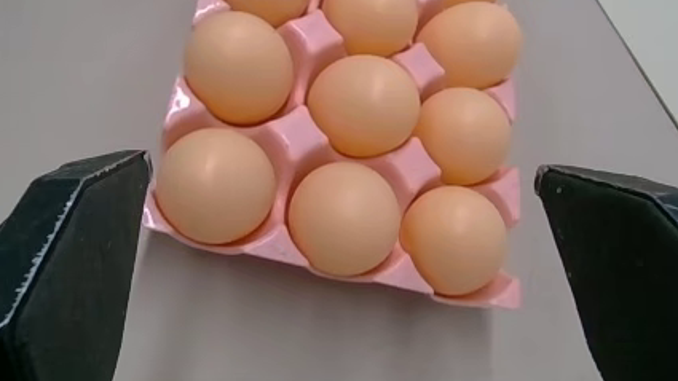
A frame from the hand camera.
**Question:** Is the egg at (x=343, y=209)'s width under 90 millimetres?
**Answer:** Yes.

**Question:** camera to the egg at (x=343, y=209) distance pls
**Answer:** 208 millimetres.

